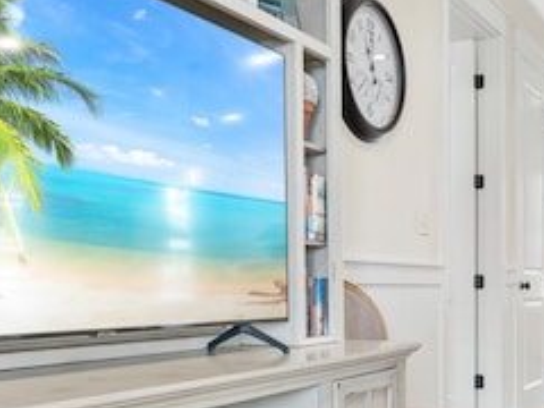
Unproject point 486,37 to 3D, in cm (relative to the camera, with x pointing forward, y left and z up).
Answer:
(437, -123, 94)

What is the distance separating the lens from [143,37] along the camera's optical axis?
5.64ft

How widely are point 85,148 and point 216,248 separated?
1.41 ft

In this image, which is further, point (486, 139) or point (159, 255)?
point (486, 139)

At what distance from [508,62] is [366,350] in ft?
9.96

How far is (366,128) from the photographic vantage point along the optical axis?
9.38 feet

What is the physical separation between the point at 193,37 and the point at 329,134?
1.85ft

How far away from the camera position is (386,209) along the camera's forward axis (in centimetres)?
301

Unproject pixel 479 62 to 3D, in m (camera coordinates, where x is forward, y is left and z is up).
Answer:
(4.40, -1.20, 0.80)

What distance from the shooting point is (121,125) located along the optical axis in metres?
1.64

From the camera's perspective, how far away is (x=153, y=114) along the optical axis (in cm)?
171

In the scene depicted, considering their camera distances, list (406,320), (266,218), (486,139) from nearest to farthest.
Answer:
1. (266,218)
2. (406,320)
3. (486,139)

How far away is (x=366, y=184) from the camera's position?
2895 millimetres

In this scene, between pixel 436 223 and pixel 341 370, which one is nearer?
pixel 341 370

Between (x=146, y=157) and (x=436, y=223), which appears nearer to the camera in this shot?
(x=146, y=157)

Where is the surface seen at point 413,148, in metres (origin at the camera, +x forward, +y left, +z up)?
(3.26, -0.61, 0.23)

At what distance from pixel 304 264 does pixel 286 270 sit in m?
0.14

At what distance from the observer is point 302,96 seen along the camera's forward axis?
2.16 meters

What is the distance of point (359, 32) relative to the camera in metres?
2.88

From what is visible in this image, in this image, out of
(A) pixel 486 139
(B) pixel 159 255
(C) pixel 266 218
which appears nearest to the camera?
(B) pixel 159 255

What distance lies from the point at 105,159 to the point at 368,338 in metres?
1.28

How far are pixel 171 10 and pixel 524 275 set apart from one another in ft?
11.2

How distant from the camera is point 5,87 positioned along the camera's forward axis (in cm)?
142
